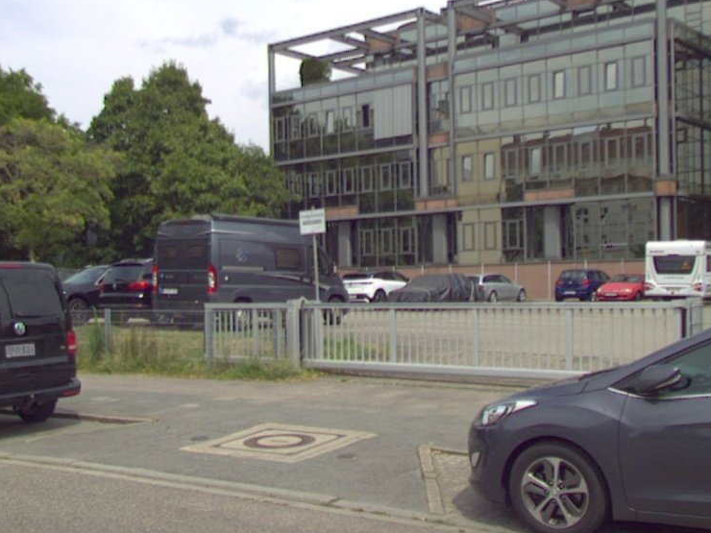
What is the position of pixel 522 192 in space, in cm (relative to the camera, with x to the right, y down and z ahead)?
(887, -386, 5268)

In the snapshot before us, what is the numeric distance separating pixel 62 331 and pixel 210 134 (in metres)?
47.9

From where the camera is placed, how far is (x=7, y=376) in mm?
10370

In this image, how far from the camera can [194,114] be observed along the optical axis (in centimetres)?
6154

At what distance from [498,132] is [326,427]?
46.0 meters

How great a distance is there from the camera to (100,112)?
196 ft

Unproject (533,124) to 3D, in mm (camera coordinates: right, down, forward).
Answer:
(9376, -7379, 52298)

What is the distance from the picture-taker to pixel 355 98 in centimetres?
5970

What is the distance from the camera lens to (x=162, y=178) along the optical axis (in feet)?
181

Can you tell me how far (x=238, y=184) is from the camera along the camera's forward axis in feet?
177

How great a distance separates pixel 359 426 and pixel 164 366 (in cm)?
701

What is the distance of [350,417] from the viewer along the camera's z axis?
386 inches

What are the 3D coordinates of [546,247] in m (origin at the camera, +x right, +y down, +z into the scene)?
(10.08, -0.99, 52.23)

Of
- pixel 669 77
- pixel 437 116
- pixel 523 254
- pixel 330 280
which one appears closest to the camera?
pixel 330 280

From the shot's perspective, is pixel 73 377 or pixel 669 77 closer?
pixel 73 377

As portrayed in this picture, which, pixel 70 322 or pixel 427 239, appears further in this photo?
pixel 427 239

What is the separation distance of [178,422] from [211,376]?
3863mm

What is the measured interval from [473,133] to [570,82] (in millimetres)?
6040

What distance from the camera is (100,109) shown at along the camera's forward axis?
6000 cm

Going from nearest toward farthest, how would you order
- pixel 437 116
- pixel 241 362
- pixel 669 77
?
pixel 241 362 → pixel 669 77 → pixel 437 116

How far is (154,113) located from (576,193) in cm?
2839

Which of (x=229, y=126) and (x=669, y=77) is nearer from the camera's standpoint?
(x=669, y=77)

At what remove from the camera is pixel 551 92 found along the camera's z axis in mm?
51740
